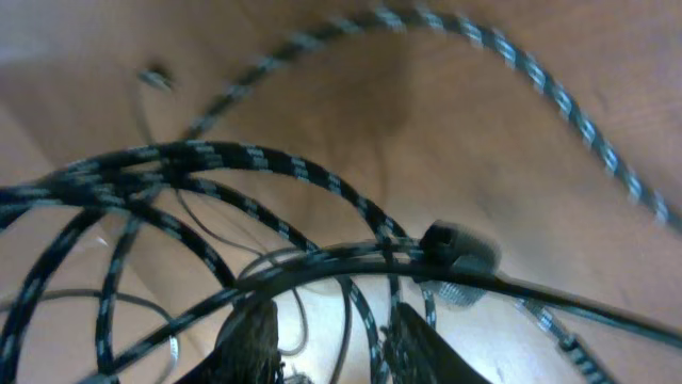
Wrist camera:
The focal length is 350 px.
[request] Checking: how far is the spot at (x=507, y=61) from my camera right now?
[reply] 12.1 cm
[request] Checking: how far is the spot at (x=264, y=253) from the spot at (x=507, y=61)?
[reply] 26.7 cm
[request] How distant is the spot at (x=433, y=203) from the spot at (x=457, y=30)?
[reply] 8.3 cm
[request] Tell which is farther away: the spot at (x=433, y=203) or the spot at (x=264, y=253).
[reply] the spot at (x=264, y=253)
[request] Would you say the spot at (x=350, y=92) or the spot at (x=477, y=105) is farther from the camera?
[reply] the spot at (x=350, y=92)
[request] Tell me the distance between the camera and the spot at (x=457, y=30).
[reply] 12.5 cm
